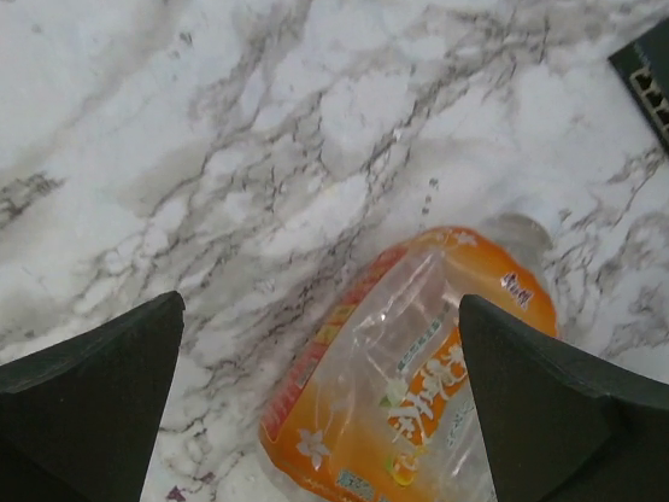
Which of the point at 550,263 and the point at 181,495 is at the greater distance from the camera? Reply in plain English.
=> The point at 550,263 is farther.
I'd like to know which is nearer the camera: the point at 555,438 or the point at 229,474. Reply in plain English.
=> The point at 555,438 is the nearer one.
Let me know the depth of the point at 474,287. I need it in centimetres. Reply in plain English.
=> I'd estimate 21.8 cm.
